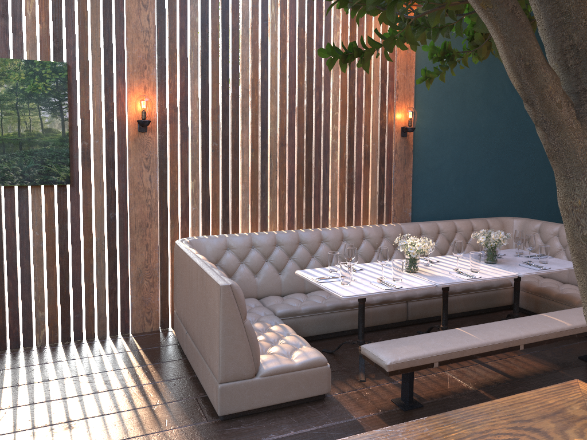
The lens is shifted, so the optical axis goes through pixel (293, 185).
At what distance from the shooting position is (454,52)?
1.37 meters

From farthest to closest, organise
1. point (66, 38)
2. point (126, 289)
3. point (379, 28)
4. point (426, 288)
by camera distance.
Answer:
point (379, 28) > point (126, 289) > point (66, 38) > point (426, 288)

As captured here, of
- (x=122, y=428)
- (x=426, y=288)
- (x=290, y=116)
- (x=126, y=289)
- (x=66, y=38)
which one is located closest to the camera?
(x=122, y=428)

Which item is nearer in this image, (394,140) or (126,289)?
(126,289)

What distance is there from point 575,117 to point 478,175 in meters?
6.02

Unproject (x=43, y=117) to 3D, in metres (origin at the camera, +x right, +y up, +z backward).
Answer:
(-2.00, 0.55, -4.06)

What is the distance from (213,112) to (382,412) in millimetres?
2882

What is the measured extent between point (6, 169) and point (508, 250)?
15.0 ft

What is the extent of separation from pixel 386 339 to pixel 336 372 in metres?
0.83

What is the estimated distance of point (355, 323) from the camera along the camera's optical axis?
4511 mm

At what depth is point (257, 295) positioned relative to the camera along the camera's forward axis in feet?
15.2

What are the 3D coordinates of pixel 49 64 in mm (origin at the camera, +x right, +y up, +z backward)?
(-1950, 968, -4045)

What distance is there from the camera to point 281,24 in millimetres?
4876

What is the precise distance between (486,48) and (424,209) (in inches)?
179

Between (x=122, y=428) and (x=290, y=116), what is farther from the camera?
(x=290, y=116)

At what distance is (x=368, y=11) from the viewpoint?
49.4 inches

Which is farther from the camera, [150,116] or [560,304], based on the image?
[560,304]

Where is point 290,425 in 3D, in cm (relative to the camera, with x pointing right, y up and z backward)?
(-2, -144, -306)

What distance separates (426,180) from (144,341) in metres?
3.42

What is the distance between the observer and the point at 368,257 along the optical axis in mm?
5124

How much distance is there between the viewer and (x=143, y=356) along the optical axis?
13.2 ft

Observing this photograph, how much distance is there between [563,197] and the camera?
1.32 ft

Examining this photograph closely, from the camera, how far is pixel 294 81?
4970mm
